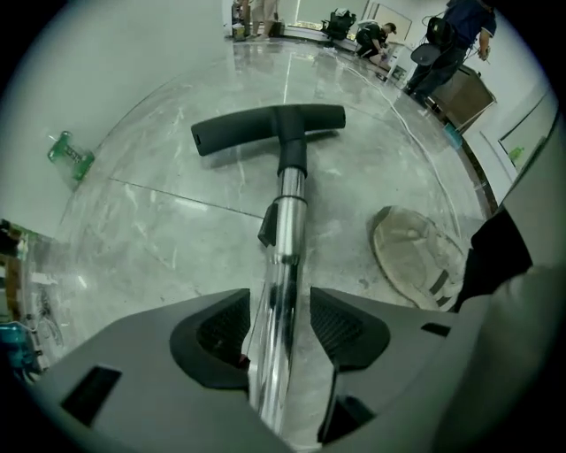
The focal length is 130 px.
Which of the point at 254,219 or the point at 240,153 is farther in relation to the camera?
the point at 240,153

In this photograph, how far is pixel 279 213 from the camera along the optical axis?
135 millimetres

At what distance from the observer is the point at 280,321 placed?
10.6cm

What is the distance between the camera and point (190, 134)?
203 millimetres

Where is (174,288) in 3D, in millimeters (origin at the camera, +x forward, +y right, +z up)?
(128, -131, -80)

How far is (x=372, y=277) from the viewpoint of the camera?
15.6 centimetres

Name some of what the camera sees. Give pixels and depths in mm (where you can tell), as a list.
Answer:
- black floor nozzle [264,126]: 163 mm
- shiny metal wand [288,221]: 130 mm
- pale shoe [415,257]
- green bottle [69,154]
- black clip [266,228]: 128 mm

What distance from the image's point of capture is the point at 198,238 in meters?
0.150

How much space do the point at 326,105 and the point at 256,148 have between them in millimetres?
150

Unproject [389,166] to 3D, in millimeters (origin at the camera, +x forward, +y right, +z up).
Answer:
(228, 231, 123)

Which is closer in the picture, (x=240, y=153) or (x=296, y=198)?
(x=296, y=198)

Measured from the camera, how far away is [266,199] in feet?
0.573

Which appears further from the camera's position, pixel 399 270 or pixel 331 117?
pixel 331 117

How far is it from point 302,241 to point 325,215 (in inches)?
2.40

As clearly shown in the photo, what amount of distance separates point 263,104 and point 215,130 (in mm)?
186

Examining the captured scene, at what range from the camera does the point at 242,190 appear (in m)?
0.175

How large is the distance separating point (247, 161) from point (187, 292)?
0.198m

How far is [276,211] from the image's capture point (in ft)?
0.448
